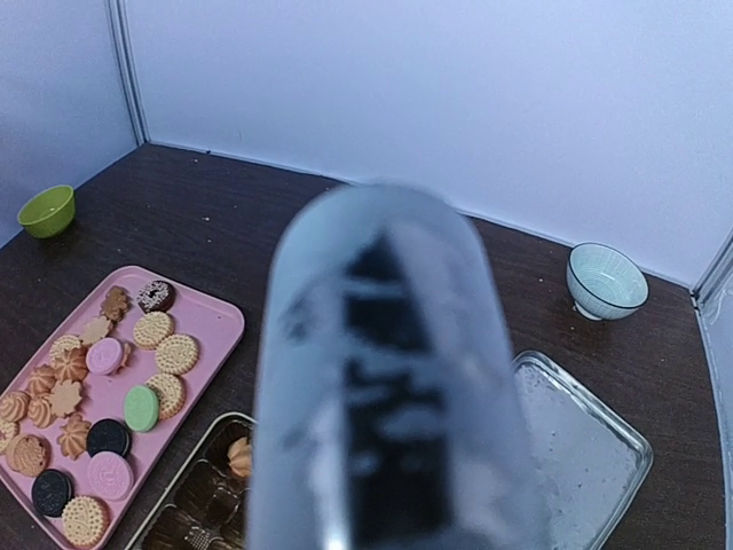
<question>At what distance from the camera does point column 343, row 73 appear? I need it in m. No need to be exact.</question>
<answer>Approx. 0.53 meters</answer>
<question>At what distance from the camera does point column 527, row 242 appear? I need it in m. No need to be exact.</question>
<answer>Approx. 0.53 meters</answer>
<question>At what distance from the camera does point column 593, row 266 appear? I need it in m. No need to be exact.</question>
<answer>Approx. 0.45 meters</answer>
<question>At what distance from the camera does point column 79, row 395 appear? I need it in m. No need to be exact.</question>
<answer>Approx. 0.30 meters</answer>
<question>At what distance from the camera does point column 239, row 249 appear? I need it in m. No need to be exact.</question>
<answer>Approx. 0.49 meters</answer>
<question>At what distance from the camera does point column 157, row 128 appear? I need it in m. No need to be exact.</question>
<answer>Approx. 0.75 meters</answer>
